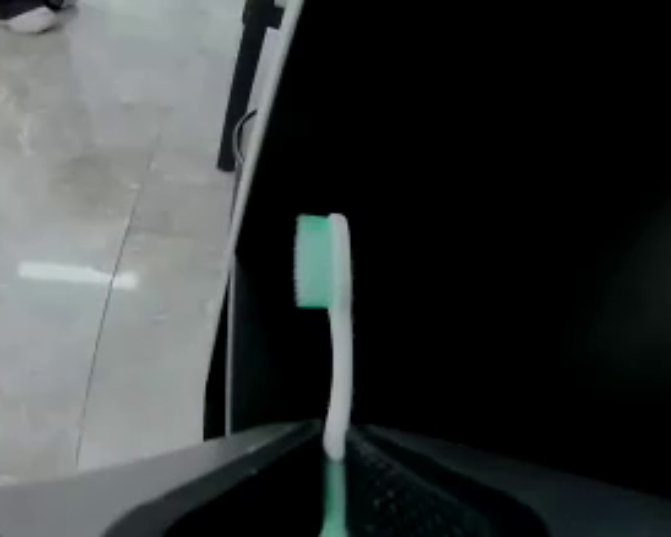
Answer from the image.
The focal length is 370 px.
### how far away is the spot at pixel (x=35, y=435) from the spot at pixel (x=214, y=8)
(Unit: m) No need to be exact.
Roughly 1.53 metres.

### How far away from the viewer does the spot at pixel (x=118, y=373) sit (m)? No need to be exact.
It's about 0.48 metres away.

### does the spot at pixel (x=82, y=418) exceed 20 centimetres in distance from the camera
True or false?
True

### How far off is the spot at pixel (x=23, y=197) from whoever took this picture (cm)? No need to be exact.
Maybe 55 centimetres.

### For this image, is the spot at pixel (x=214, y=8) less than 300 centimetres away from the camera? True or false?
True

